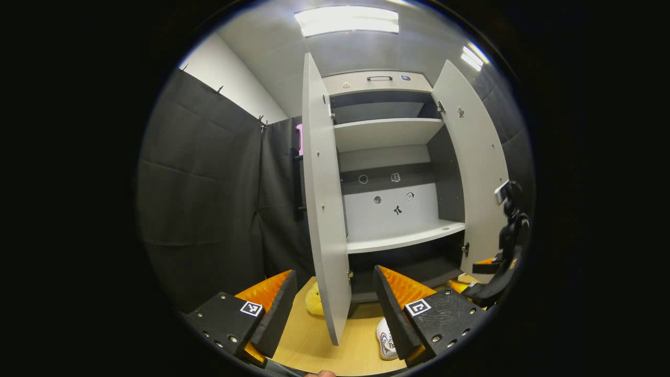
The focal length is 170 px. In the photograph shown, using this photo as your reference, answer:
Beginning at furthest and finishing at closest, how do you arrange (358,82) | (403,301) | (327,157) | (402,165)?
(402,165) → (358,82) → (327,157) → (403,301)

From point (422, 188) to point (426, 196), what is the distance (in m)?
0.04

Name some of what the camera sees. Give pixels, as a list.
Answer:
- white shoe (386, 340)

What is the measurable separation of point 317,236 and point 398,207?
0.56 metres

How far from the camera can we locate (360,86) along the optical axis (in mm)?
513

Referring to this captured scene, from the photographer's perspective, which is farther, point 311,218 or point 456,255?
point 456,255

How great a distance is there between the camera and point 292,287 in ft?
0.41

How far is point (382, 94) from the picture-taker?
0.53m

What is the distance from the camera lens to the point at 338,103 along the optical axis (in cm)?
59.0

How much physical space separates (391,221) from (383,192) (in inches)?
5.99

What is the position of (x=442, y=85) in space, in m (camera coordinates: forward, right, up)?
(0.386, 0.399, 0.440)

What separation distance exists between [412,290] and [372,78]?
0.74 m

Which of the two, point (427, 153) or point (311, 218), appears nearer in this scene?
point (311, 218)

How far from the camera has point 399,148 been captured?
0.72m

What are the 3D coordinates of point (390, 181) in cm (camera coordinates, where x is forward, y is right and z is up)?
(71.1, 25.7, 4.8)

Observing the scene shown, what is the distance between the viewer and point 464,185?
43.7 centimetres

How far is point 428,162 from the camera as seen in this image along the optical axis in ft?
2.26

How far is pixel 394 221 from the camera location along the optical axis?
2.281 ft
